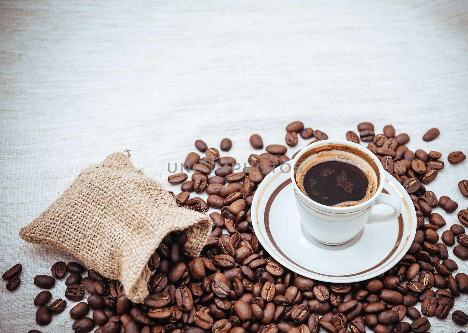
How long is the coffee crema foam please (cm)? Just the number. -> 5.2
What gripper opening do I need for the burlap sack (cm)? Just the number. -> 9.6
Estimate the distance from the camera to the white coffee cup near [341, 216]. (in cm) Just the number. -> 34.0
